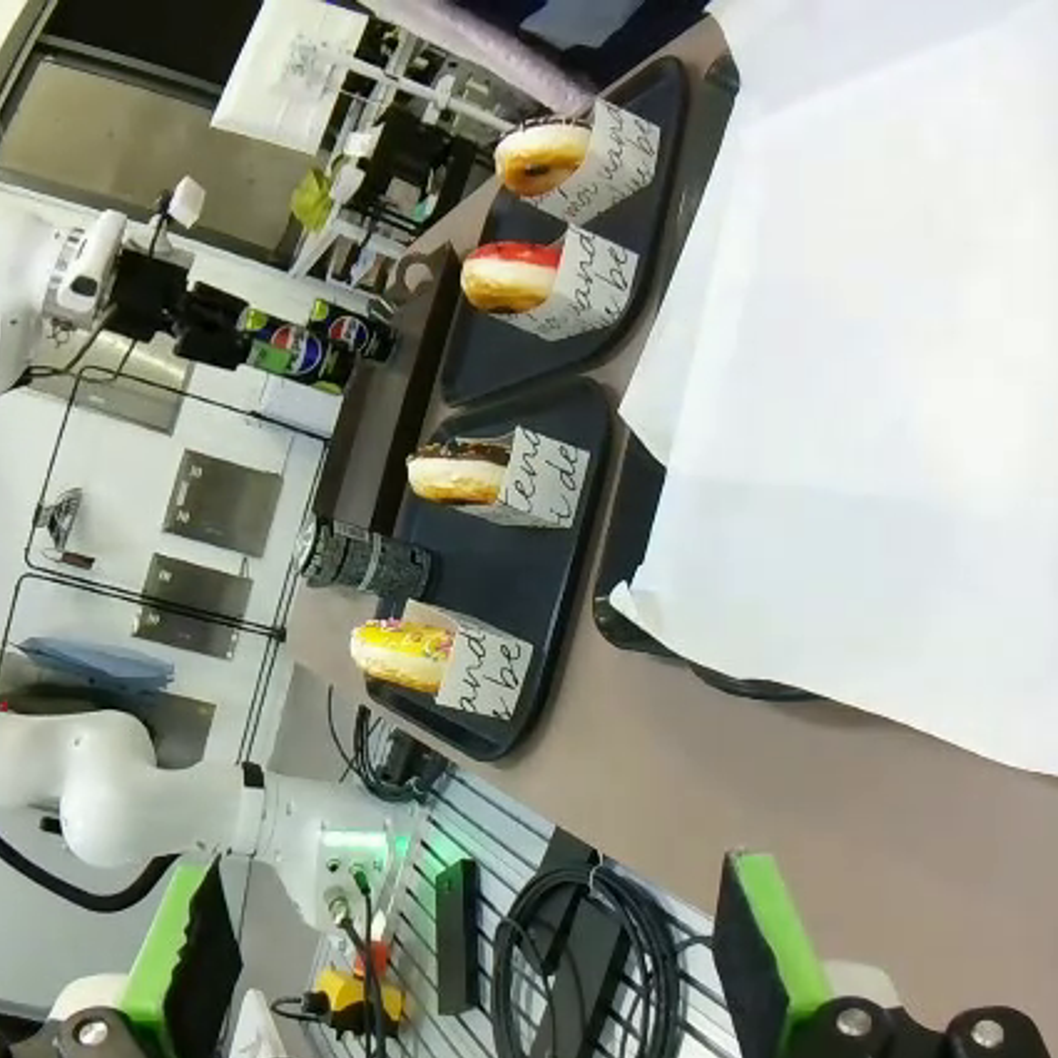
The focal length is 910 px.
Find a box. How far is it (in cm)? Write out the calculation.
Position in the image: (486, 665)
Endpoints: (444, 706), (473, 621)
Span in the image = √((473 − 444)² + (706 − 621)²) = 90 px
True span ≈ 5.7 cm
Depth = focal length × true span ÷ span in the image = 910 × 5.7 ÷ 90 = 57.6 cm
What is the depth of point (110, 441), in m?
3.768
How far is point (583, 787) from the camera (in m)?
0.497
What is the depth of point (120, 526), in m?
3.827
